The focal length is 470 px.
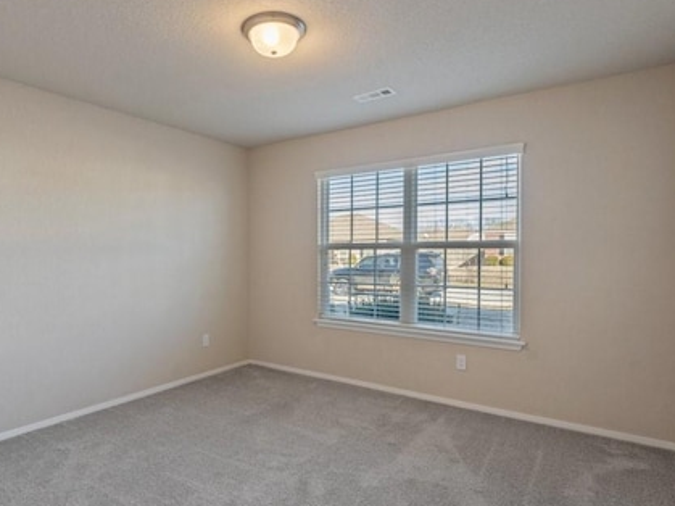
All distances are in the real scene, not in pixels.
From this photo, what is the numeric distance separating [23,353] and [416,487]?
2.72m

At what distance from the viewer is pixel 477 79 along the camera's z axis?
3.30 metres

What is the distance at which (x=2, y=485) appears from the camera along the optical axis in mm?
2364

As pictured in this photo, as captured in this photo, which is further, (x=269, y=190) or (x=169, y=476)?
(x=269, y=190)

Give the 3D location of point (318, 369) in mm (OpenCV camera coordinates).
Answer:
(-212, 1156, 4686)

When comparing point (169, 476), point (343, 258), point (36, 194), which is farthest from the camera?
point (343, 258)

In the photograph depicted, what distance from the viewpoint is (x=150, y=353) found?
4.02m

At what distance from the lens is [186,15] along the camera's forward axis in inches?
88.3

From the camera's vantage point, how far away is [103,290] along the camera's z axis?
11.9ft

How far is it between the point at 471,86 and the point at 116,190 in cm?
287

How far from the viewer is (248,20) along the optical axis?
2.30 m

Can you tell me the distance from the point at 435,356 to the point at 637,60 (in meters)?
2.48

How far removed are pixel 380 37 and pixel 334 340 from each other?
2855mm

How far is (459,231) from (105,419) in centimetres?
313

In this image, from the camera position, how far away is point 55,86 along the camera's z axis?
3.10m

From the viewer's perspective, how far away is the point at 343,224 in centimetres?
460

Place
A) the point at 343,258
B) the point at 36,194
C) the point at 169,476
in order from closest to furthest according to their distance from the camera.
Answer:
the point at 169,476, the point at 36,194, the point at 343,258

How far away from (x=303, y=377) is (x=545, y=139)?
295cm

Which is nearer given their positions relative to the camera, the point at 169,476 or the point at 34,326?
the point at 169,476

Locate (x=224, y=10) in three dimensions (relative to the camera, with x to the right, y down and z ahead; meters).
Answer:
(-0.56, -1.19, 2.21)

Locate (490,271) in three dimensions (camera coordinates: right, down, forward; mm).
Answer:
(1181, 141, 3849)

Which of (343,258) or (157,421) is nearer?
(157,421)

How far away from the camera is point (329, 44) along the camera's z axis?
8.72 ft
